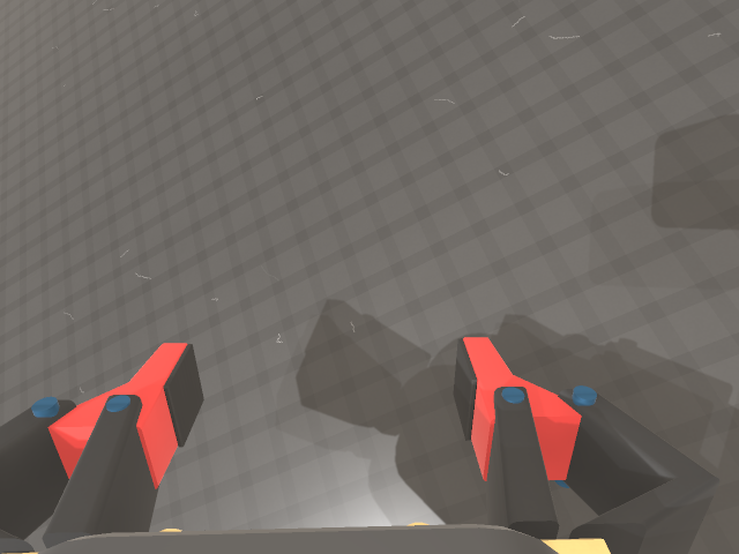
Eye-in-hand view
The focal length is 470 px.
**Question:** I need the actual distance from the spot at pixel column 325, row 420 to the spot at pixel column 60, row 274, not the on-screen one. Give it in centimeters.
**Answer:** 16.7

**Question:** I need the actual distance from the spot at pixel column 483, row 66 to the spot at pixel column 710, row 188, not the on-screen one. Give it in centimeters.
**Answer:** 8.8

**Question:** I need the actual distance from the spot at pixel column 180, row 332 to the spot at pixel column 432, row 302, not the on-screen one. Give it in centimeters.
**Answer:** 10.7

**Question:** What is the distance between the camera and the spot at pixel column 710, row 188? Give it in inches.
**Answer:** 5.4

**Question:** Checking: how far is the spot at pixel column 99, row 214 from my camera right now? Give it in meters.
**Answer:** 0.239

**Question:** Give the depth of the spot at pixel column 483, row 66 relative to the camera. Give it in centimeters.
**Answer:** 17.8

